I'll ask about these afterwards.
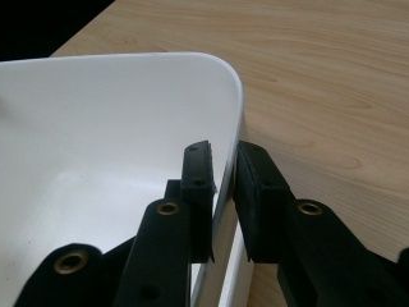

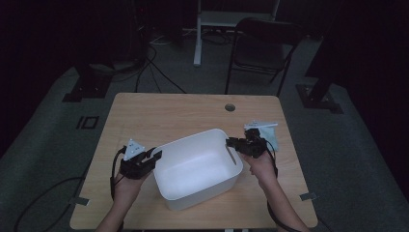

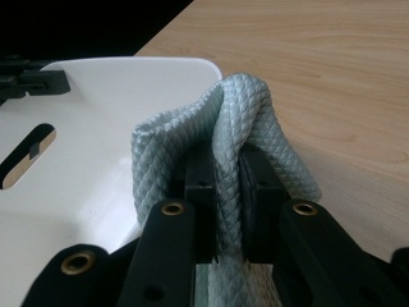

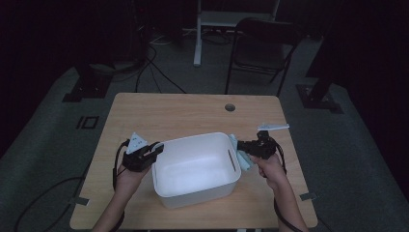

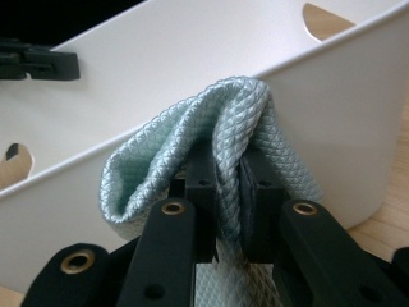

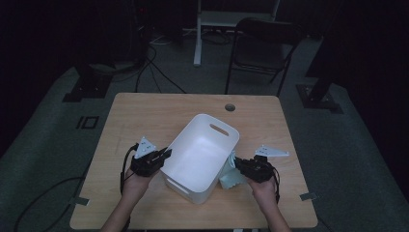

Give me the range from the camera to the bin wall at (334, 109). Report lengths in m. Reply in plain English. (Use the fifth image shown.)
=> Looks like 0.101 meters.
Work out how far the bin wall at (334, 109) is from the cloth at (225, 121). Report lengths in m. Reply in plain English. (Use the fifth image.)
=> Somewhere around 0.041 meters.
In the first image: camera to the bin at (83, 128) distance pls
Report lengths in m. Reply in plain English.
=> It's 0.243 meters away.
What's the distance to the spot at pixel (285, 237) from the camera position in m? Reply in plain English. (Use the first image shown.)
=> About 0.072 meters.
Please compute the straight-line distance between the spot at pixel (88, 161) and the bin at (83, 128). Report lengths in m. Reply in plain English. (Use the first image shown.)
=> Around 0.043 meters.
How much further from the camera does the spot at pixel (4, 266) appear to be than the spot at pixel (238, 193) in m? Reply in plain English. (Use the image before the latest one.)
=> 0.046 meters behind.
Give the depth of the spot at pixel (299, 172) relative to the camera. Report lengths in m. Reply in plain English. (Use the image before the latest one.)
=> 0.110 meters from the camera.
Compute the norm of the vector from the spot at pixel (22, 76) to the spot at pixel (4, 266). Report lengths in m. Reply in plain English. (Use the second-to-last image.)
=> Around 0.166 meters.
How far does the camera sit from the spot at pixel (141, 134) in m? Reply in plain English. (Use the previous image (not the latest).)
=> Close to 0.093 meters.
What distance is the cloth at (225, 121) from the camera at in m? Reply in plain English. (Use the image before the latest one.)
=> I'd say 0.091 meters.
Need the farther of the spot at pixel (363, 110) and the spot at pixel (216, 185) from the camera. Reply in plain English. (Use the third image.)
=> It would be the spot at pixel (363, 110).
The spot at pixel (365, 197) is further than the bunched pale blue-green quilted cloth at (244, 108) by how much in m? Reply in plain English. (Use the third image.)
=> Roughly 0.113 meters.
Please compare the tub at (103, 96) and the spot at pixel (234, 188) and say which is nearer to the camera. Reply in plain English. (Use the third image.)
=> Going with the spot at pixel (234, 188).
